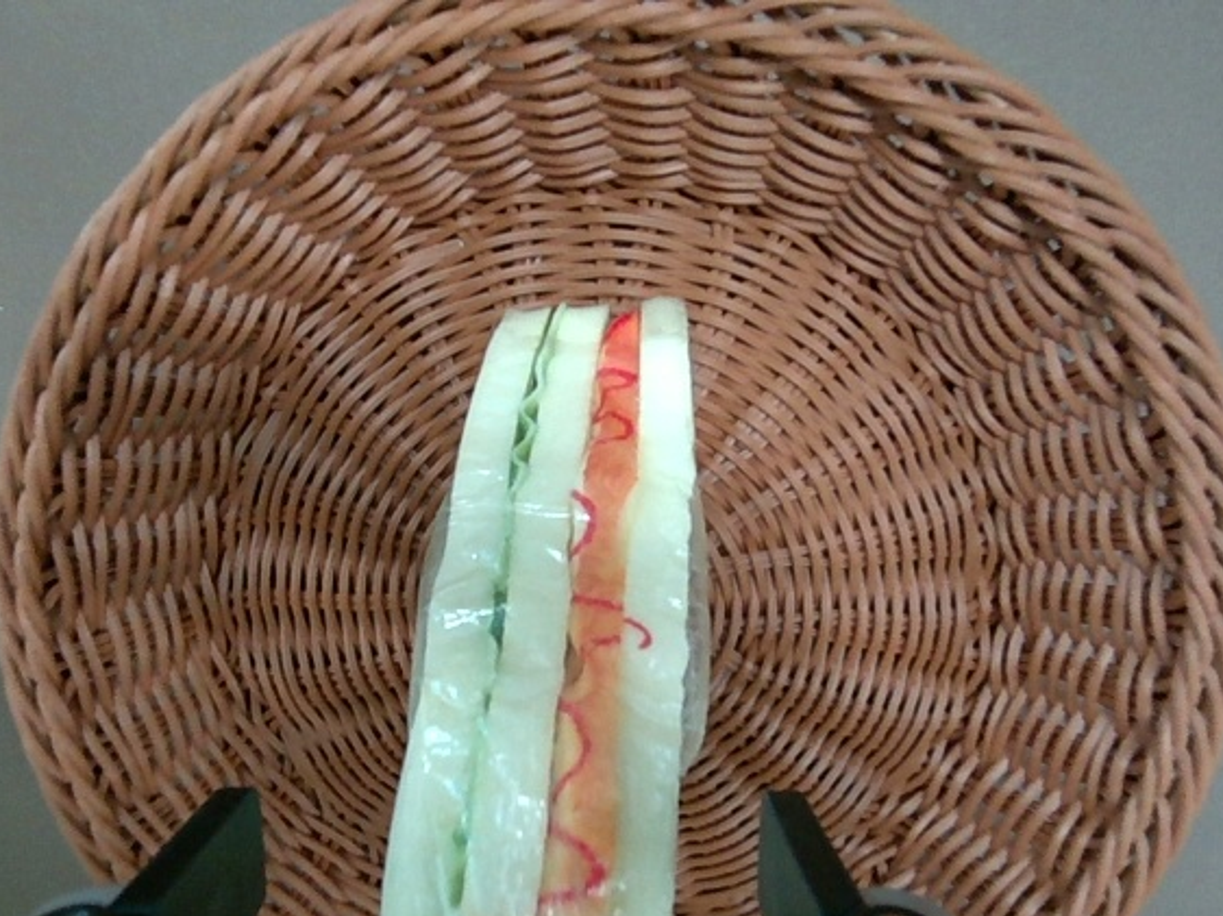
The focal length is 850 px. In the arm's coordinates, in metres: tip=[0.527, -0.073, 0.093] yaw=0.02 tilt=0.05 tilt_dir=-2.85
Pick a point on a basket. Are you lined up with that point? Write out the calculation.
Basket: pixel (978, 516)
Where the gripper would land: (517, 803)
Offset right in the image ~ 0.117 m
Offset up in the image ~ 0.044 m
Image right, in the arm's axes = (cos(yaw), sin(yaw)) = (cos(0.02), sin(0.02)) = (1.000, 0.020)
Image up, in the arm's axes = (-sin(yaw), cos(yaw)) = (-0.020, 1.000)
Move = offset right * image right + offset up * image up = 0.117 * (1.000, 0.020) + 0.044 * (-0.020, 1.000) = (0.116, 0.046) m
New position = tip + move = (0.527, -0.073) + (0.116, 0.046) = (0.643, -0.027) m
Distance to move = sqrt(0.116**2 + 0.046**2) = 0.125 m
Lined up (within 0.02 m)? 0.125 >= 0.02, so no
